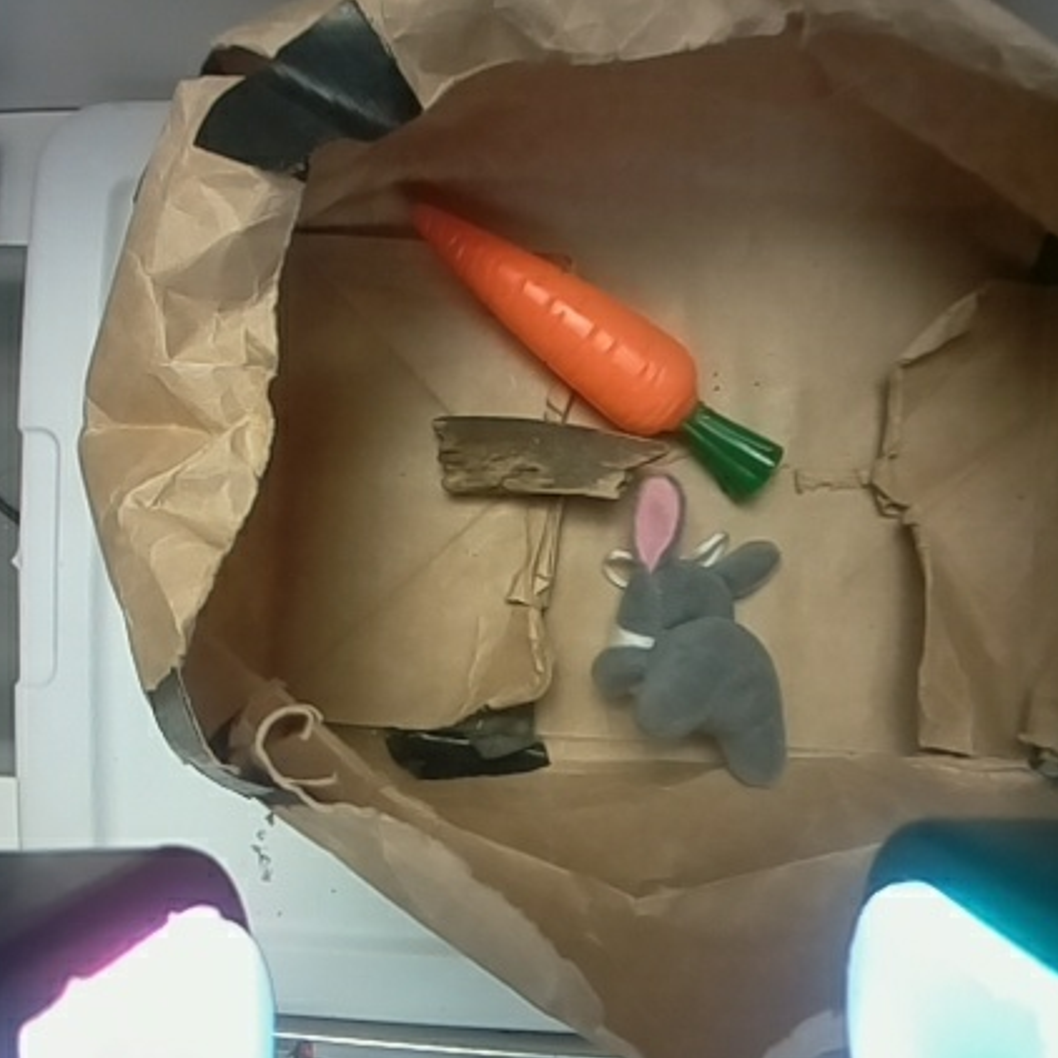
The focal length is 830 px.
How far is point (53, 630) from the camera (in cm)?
25.7
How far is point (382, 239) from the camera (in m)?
0.248
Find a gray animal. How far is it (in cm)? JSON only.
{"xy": [700, 673], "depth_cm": 21.2}
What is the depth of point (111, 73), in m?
0.248
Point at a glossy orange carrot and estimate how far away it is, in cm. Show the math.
Pixel: (633, 372)
Endpoints: (451, 214), (686, 418)
Apparent size = √((686 - 451)² + (418 - 214)²) = 311 px
Actual size ≈ 9.0 cm
Depth = focal length × actual size / apparent size = 830 × 9.0 / 311 = 24.0 cm
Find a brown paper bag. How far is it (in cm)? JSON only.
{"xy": [933, 246], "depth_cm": 24.5}
